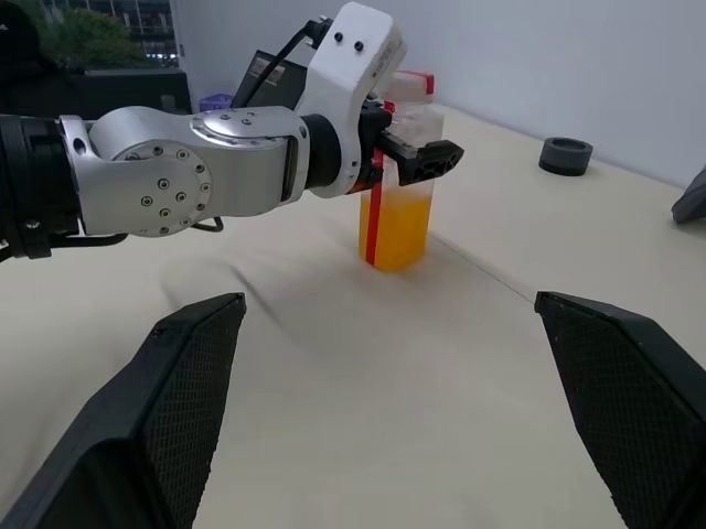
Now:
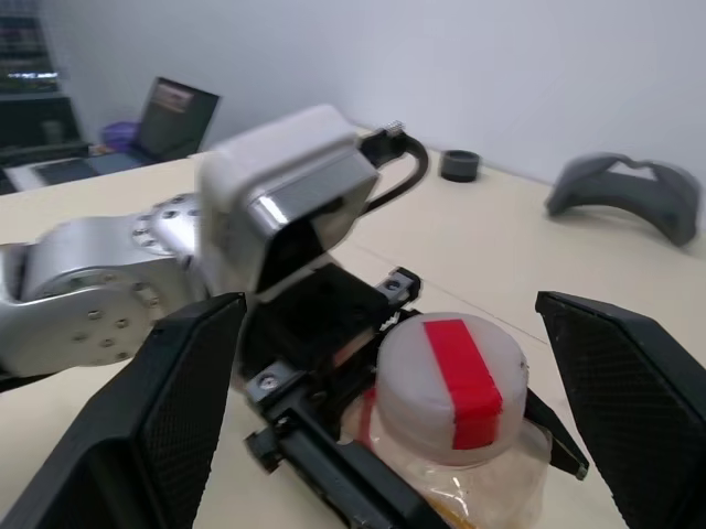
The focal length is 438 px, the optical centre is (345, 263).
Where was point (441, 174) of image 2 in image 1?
[542, 163]
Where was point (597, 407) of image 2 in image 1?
on the gripper
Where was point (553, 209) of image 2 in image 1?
[681, 216]
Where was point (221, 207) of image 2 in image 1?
moved
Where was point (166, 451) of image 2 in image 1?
on the gripper
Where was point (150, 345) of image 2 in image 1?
on the gripper
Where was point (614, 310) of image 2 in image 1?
on the gripper
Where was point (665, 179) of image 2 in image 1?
out of view
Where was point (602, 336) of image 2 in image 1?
on the gripper
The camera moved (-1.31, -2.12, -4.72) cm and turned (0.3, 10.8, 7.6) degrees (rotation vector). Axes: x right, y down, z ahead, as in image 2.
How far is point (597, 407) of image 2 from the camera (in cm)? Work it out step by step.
Same point in image 1: it moves with the camera, so can't triangulate
Depth ≈ 7.9 cm
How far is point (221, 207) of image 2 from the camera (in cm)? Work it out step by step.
Same point in image 1: it moved, so can't triangulate
Depth ≈ 11.7 cm
